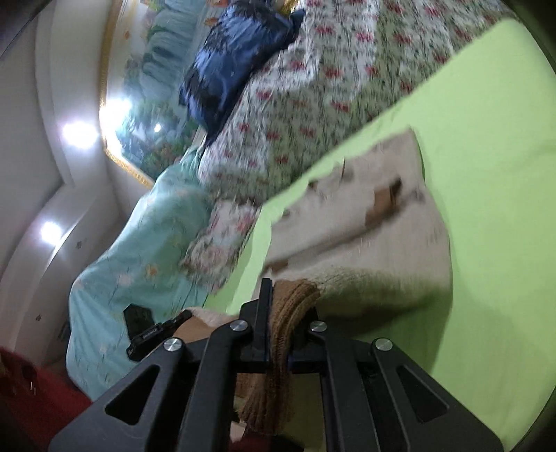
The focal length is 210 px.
(1) Give the range difference of the surface at column 189, row 135 relative to the surface at column 417, row 162. No need to be exact.
Solution: 788 millimeters
(2) Depth to the surface at column 428, row 98, please. No need to be exact.
Solution: 315 millimeters
(3) camera to the surface at column 399, row 210 distance pls
No need to be exact.
Solution: 275 millimeters
(4) Out of the surface at column 306, row 196 and the surface at column 177, row 70, which is closer in?
Solution: the surface at column 306, row 196
(5) camera to the surface at column 435, row 371 distance pls
No need to be exact.
Solution: 121 millimeters
(6) Distance of the surface at column 428, row 98 relative to the surface at column 306, row 196? No need to be exact.
Solution: 423 millimeters
